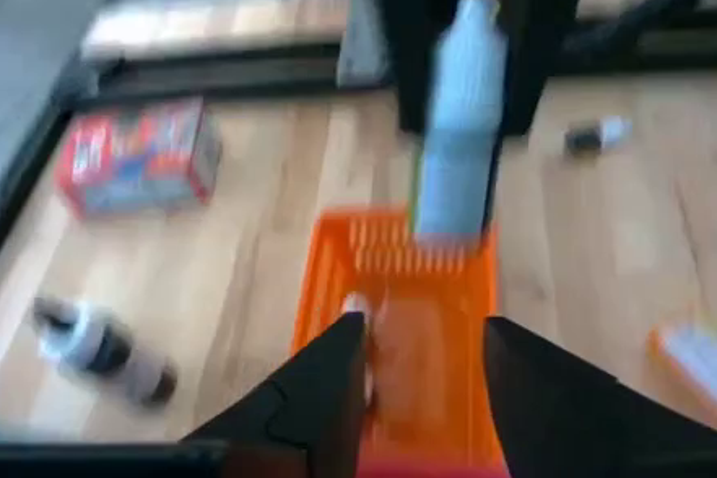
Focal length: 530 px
The width of the bottle seen at (88, 343) is 3.2 cm.
The range from the camera to the orange tray is 36.4 cm.
Looking through the camera, the bottle seen at (88, 343) is about 27.7 cm away.
